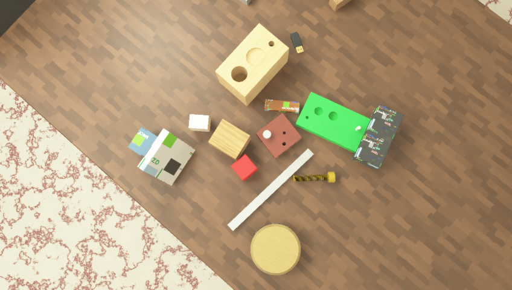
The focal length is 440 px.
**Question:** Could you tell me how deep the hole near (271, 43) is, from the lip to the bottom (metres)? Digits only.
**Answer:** 0.020

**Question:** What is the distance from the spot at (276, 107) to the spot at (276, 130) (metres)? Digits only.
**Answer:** 0.043

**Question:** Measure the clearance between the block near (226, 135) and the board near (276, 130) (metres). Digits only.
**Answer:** 0.012

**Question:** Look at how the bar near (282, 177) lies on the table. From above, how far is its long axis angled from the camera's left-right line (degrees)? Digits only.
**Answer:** 43

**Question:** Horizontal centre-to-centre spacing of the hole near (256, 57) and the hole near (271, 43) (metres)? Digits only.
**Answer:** 0.035

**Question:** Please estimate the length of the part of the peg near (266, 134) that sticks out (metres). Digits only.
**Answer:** 0.010

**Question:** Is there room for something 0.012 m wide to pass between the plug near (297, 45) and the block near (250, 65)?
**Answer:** yep

